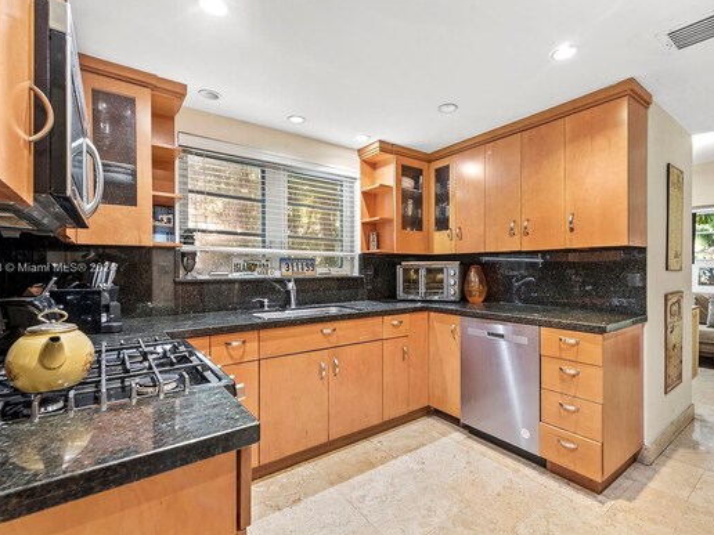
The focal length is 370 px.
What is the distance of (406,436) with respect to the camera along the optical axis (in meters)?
2.66

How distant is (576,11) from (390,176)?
1.92 m

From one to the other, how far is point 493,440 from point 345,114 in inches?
99.0

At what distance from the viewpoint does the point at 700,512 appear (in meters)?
1.73

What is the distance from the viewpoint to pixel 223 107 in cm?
255

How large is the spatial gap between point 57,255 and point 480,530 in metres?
2.61

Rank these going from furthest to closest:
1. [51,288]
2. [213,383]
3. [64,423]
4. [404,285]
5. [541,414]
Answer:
1. [404,285]
2. [541,414]
3. [51,288]
4. [213,383]
5. [64,423]

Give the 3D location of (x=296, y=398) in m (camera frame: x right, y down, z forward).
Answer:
(-0.36, 0.81, 2.30)

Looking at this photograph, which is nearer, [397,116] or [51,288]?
[51,288]

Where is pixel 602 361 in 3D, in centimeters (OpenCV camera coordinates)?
(133, 51, 189)

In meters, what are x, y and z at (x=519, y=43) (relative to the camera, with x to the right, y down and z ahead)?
(0.78, -1.07, 1.71)

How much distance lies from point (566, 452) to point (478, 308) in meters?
1.04

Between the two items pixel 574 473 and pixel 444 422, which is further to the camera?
pixel 444 422

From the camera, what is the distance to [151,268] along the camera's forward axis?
7.96 ft

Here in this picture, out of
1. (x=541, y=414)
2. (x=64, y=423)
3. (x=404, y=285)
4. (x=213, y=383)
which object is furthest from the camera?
(x=404, y=285)

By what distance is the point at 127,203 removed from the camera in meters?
2.09

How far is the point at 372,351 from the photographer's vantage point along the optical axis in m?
2.63

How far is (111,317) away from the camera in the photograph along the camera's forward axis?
6.31 ft

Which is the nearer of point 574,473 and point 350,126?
point 574,473

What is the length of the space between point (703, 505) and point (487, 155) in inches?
99.5

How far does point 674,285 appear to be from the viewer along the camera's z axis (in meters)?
2.54

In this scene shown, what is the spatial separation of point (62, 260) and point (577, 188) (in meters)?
3.09

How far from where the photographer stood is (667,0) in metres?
1.40
